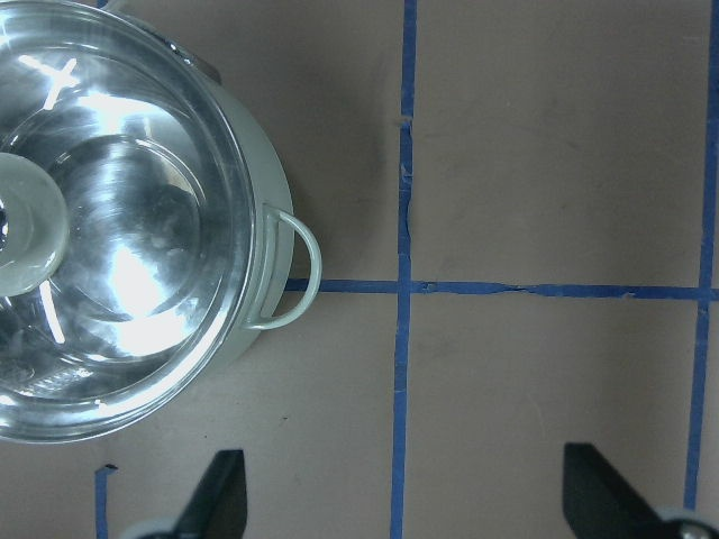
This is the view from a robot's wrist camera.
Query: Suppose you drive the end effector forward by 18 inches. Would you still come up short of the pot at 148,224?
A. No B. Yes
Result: A
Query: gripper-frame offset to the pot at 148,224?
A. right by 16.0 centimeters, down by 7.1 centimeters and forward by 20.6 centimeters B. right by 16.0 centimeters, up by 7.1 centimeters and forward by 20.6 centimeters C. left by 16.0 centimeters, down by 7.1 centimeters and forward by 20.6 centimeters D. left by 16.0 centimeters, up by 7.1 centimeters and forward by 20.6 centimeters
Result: D
